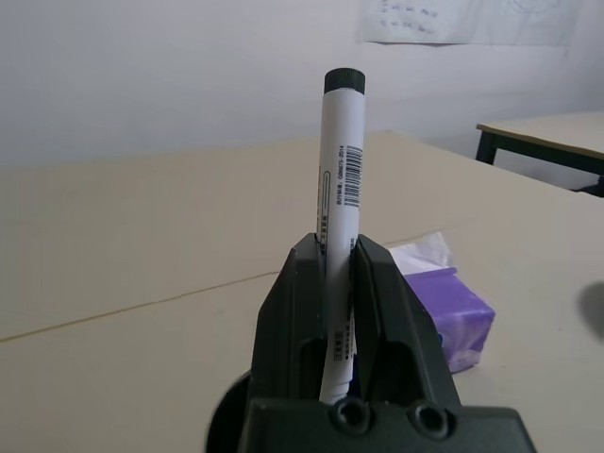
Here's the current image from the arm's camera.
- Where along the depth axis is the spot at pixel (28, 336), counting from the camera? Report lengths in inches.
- Depth: 12.3in.
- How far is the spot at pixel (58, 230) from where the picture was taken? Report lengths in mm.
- Somewhere near 472mm.
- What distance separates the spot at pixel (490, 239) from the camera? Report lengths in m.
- The depth is 0.506m.
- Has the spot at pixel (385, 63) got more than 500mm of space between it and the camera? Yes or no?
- Yes.
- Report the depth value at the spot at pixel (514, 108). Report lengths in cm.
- Roughly 142.9cm from the viewpoint.
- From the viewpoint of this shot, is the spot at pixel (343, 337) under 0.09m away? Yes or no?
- No.
